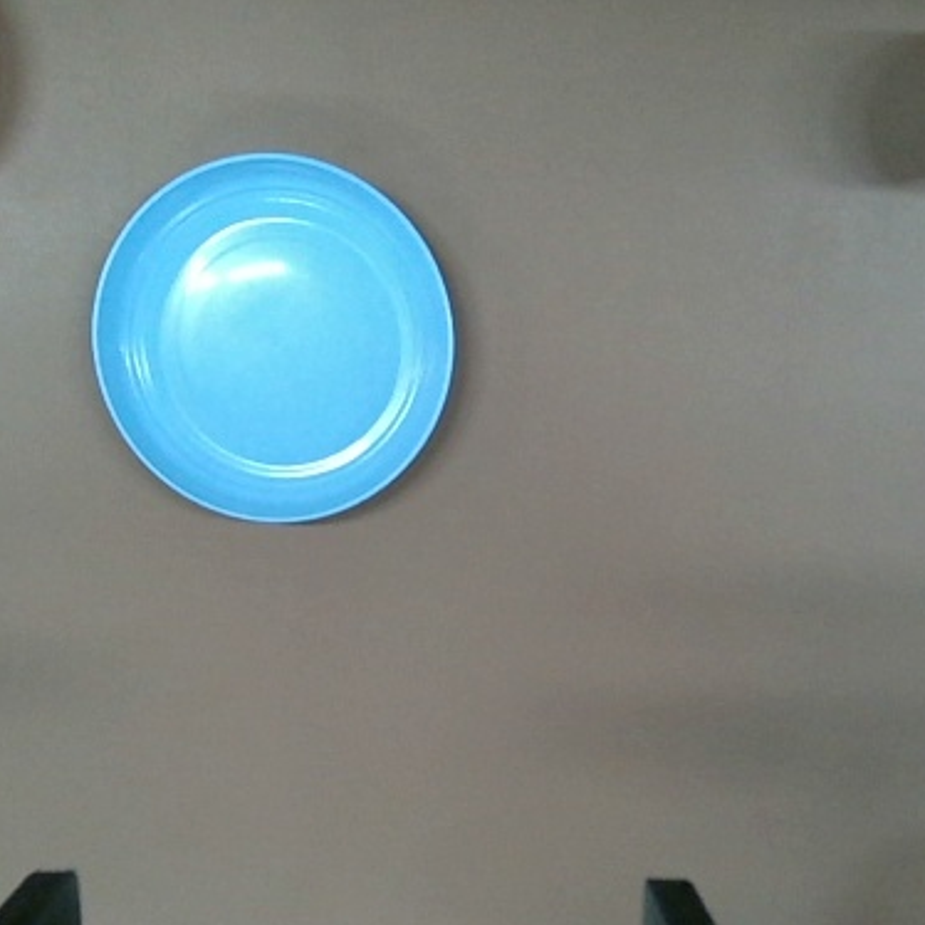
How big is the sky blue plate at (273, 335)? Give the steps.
Physical size: about 20.0 cm
Opposite edges: (274, 154), (274, 523)
Apparent size = 523 - 154 = 369 px
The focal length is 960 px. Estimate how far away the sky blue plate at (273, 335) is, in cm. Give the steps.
Depth = focal length * physical size / apparent size = 960 * 20.0 / 369 = 52.0 cm
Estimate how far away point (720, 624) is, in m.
0.578
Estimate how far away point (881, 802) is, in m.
0.600
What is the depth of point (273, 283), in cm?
53.5
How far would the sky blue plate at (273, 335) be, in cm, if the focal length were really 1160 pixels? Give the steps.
Depth = focal length * physical size / apparent size = 1160 * 20.0 / 369 = 62.9 cm
